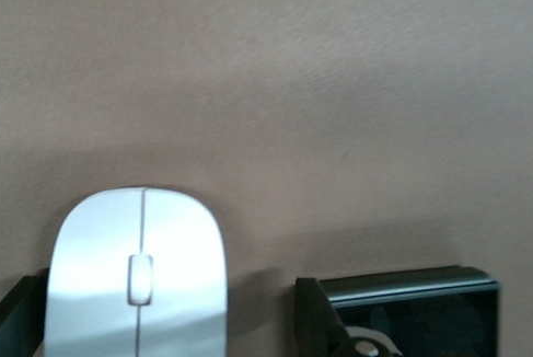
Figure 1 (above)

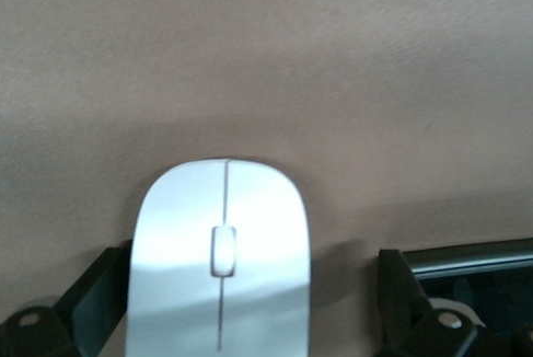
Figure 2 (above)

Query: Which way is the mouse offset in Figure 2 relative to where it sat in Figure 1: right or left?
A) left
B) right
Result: B
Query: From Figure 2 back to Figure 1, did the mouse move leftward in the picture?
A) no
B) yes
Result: B
